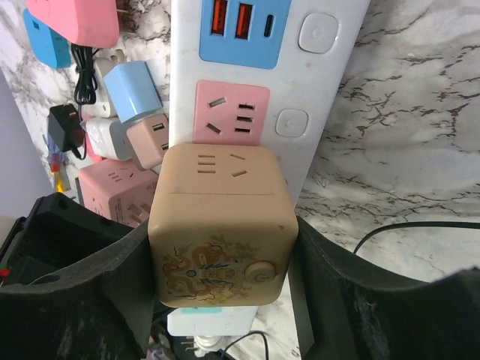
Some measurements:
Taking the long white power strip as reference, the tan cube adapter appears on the left side in the photo.
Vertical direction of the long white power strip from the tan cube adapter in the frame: up
